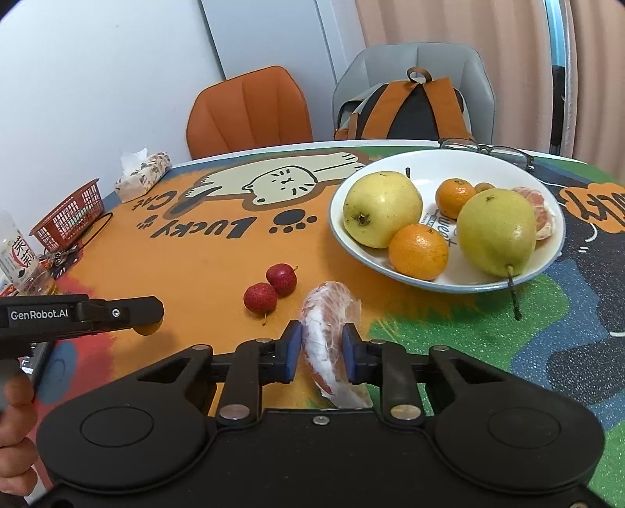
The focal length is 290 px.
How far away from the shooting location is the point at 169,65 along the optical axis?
2.676ft

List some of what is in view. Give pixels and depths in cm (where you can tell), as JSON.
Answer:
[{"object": "red basket", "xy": [68, 220]}, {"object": "orange chair", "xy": [250, 111], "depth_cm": 100.6}, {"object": "peeled pink citrus segment", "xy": [326, 312], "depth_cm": 13.5}, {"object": "white bowl", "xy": [441, 164], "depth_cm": 28.8}, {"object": "bottle", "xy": [17, 257]}, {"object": "tissue box", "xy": [143, 172], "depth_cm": 54.5}]

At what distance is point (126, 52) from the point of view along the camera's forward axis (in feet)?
2.083

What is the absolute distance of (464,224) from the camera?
18.2 centimetres

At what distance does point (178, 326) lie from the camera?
237 millimetres

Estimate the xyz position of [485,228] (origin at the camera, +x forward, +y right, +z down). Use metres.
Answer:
(0.163, 0.104, -0.018)

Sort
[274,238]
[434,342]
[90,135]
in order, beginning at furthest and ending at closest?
[90,135]
[274,238]
[434,342]

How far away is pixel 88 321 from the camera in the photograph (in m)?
0.113

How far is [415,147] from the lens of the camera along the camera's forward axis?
0.410 m

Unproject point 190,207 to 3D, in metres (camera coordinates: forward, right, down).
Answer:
(0.424, -0.206, -0.079)

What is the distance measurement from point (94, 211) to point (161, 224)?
350mm

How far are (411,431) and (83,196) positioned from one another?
77.8 centimetres

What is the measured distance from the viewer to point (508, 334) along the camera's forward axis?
0.535 feet

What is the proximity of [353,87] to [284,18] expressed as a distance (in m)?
0.458

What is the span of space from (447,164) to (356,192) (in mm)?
141

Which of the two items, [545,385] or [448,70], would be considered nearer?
[545,385]

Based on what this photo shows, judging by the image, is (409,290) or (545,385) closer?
(545,385)

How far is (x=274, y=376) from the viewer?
0.093 m
